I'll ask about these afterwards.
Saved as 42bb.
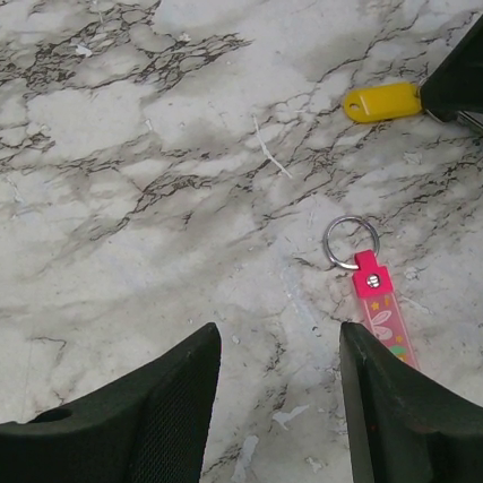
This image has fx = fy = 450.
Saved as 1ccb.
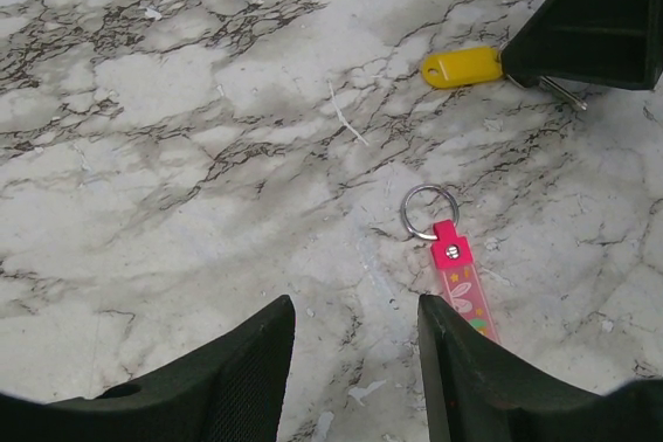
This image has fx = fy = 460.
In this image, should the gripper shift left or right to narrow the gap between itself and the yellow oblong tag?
right

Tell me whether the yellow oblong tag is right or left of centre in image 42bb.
right

